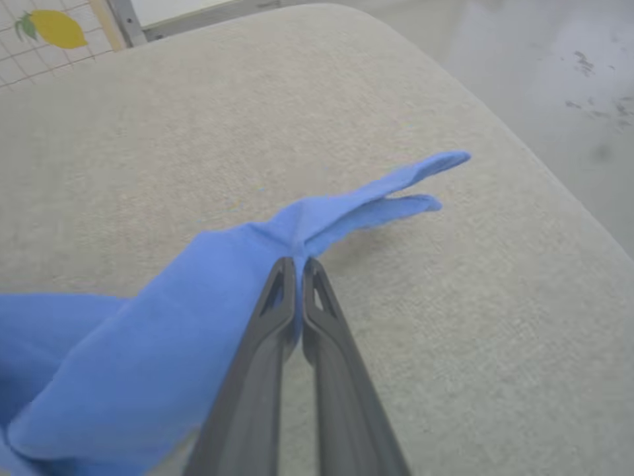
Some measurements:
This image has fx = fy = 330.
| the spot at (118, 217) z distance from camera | 21.0 cm |
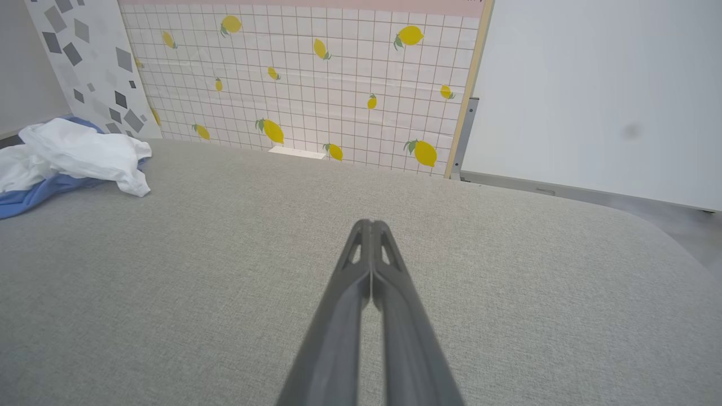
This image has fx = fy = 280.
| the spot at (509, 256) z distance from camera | 32.7 cm |
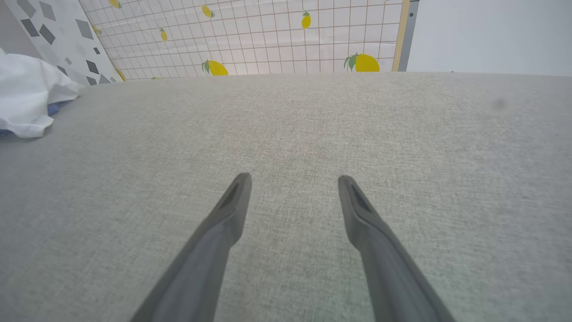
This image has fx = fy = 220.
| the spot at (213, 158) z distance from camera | 18.2 cm |
